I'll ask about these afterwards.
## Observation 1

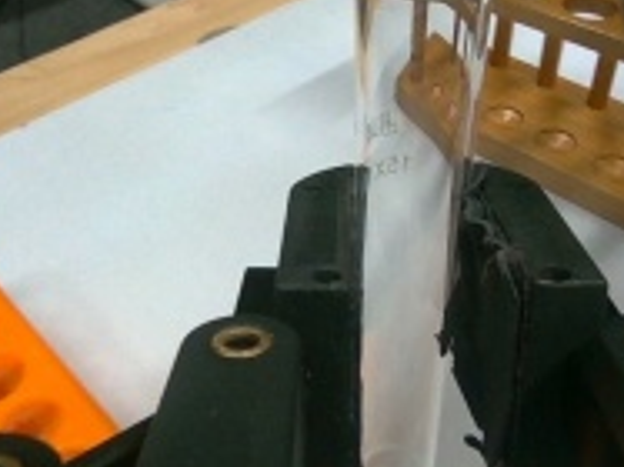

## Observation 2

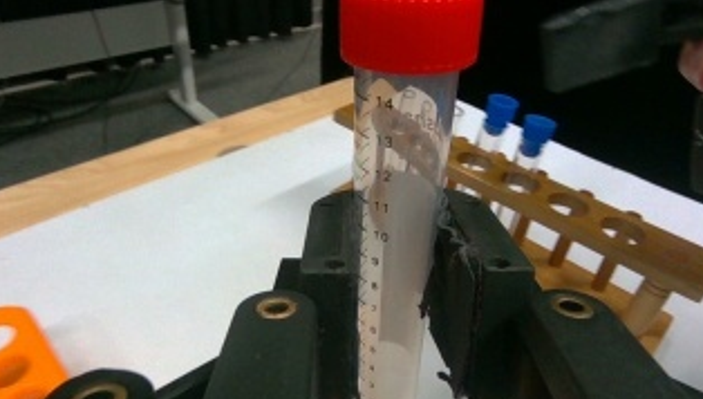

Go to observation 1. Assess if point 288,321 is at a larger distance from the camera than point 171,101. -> No.
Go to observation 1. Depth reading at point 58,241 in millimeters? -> 332 mm.
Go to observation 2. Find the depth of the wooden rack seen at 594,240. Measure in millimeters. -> 248 mm.
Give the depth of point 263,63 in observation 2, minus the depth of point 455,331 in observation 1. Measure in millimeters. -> 2174 mm.
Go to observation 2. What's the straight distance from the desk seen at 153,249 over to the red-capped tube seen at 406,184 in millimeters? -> 309 mm.
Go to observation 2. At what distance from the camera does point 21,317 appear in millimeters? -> 229 mm.
